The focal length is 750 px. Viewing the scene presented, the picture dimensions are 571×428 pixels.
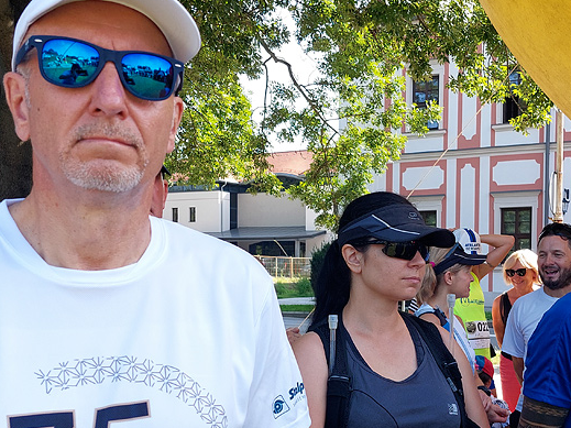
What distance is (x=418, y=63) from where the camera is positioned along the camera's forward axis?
894 cm

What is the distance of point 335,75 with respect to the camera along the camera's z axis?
511 inches

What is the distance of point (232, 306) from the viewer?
65.0 inches

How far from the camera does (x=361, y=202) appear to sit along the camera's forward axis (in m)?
2.77

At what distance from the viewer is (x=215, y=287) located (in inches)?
64.9

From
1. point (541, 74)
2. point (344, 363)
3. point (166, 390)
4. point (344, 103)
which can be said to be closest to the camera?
point (166, 390)

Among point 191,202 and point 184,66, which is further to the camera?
point 191,202

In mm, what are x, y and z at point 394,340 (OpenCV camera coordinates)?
(377, 438, 2527)

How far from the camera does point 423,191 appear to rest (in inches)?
1178

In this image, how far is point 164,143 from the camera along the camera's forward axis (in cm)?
169

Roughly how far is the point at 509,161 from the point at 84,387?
28.6m

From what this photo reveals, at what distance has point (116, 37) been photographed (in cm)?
164

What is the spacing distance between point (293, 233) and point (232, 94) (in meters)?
36.6

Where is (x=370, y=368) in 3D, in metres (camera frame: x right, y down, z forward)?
(0.28, 0.50, 2.37)

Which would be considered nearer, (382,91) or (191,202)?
(382,91)

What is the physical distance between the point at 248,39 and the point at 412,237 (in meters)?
6.78

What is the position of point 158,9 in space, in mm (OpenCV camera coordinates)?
(-263, -428, 1653)

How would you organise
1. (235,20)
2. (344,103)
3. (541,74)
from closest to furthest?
(541,74), (235,20), (344,103)

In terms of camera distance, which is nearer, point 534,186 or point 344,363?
point 344,363

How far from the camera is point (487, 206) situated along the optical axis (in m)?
28.8

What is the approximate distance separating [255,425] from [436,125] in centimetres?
2852

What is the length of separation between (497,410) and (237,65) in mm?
6364

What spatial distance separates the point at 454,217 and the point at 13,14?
23.7 m
